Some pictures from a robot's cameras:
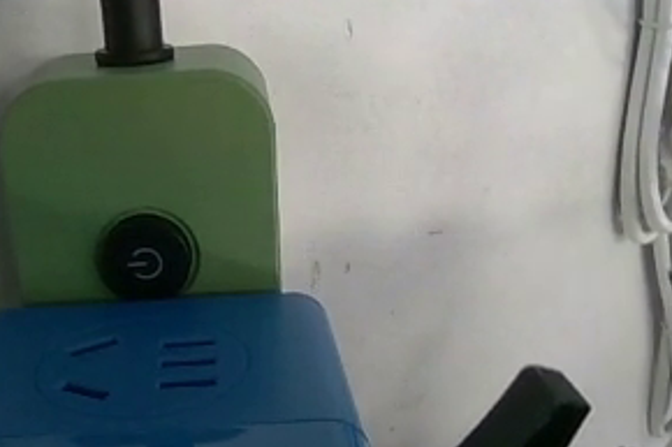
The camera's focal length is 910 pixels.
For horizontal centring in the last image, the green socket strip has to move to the right.
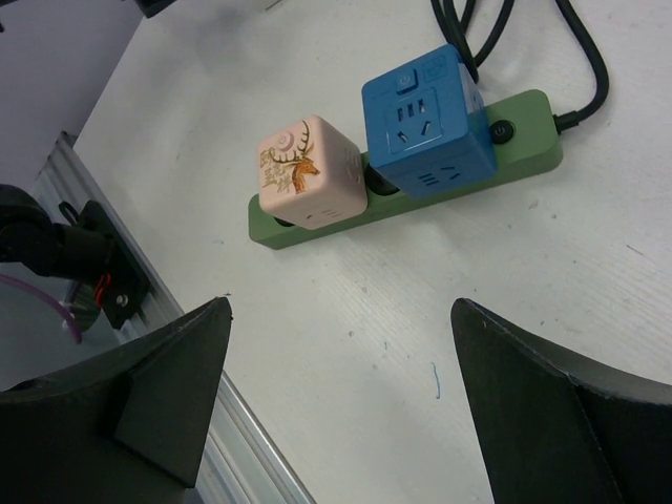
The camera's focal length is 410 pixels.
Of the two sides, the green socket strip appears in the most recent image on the right.
